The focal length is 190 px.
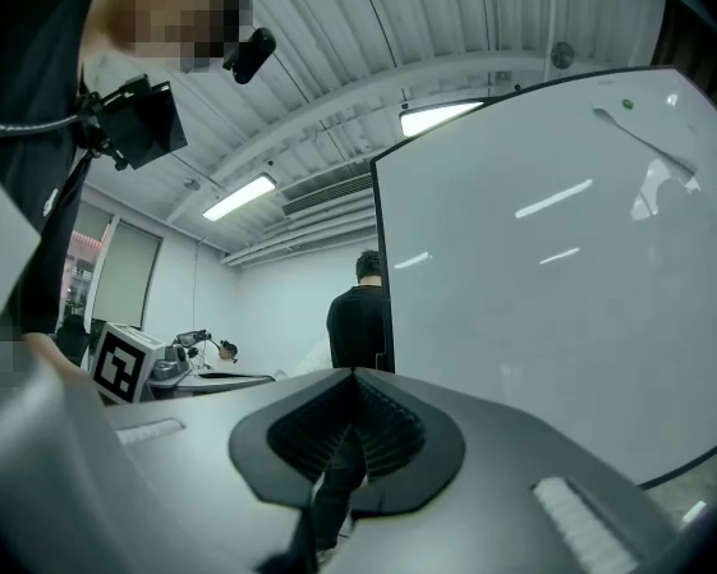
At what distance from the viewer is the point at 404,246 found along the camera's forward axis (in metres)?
0.425

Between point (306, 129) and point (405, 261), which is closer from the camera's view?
point (405, 261)

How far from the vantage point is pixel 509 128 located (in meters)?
0.289

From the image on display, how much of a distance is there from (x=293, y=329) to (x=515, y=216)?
2.858m

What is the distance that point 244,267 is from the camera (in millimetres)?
3388

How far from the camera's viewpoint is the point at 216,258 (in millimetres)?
3058

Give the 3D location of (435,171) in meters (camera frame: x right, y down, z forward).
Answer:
(0.187, -0.274, 0.400)

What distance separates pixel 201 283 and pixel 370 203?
307.2 cm

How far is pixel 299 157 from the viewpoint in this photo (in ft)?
5.387

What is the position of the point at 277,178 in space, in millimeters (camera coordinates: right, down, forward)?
(-907, -1214, 1871)

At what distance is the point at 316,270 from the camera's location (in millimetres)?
2765

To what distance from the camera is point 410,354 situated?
1.233 feet

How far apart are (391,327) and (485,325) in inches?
7.26

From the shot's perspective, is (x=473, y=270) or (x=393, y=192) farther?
(x=393, y=192)

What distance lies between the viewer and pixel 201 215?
2275 millimetres

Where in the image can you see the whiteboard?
[556,270]

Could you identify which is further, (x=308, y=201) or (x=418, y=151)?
(x=308, y=201)

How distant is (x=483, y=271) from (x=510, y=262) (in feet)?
0.167
